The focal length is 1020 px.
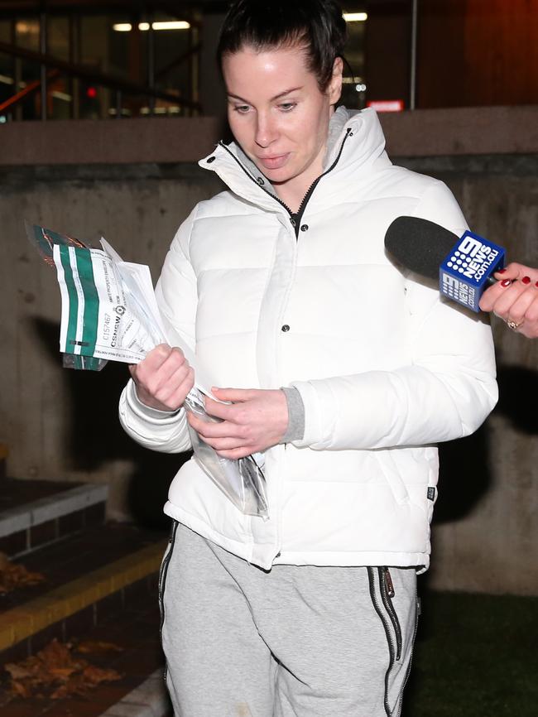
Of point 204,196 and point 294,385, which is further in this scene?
point 204,196

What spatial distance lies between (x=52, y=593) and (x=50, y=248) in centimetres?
305

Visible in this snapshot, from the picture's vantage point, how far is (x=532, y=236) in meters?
5.07

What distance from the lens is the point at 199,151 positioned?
5.41 metres

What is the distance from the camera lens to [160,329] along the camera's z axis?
197cm

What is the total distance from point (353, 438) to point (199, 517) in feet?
1.33

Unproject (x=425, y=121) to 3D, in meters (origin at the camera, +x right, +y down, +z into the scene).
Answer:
(0.78, -1.19, 5.12)

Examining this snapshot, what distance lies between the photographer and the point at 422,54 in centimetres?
859

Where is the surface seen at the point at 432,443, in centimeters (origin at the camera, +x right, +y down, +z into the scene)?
(33, 17, 205)

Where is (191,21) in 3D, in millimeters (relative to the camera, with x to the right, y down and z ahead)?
(-747, -3248, 9828)

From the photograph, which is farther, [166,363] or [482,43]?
[482,43]

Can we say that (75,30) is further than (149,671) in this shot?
Yes

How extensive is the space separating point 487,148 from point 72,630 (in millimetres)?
3032

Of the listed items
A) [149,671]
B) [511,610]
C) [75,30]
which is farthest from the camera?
[75,30]

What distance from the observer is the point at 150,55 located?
7520mm

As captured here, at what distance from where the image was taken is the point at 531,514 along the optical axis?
519cm

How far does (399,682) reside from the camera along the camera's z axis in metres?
2.03

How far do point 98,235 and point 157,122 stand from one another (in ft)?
2.31

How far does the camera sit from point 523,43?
9.49 m

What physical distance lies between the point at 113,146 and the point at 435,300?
12.8ft

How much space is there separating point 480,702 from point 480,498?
133 cm

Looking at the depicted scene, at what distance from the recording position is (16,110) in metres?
7.71

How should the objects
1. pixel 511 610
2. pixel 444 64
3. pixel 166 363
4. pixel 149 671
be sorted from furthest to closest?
pixel 444 64
pixel 511 610
pixel 149 671
pixel 166 363
